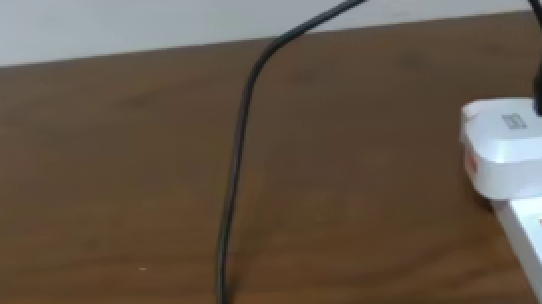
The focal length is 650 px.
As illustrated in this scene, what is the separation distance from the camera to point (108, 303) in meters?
0.348

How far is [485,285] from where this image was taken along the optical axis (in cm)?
31.7

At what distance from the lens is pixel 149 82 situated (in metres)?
0.565

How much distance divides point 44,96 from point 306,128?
246 millimetres

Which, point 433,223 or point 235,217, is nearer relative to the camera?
point 433,223

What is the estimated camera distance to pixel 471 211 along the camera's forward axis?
0.364 meters

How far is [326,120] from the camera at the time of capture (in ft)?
1.552

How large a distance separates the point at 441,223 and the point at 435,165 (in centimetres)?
5.7

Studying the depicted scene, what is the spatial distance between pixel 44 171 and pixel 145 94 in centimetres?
11.6

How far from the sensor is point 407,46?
0.555 m

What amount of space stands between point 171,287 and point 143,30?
0.329 m

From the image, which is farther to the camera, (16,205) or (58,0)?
(58,0)

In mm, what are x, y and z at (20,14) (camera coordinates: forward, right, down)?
(608, -229, -127)

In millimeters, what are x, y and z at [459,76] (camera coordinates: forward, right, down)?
(498, 150, -60)

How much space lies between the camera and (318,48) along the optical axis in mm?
577

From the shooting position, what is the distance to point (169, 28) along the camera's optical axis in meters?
0.613

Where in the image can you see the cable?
(225,255)

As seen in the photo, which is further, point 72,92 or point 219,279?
point 72,92
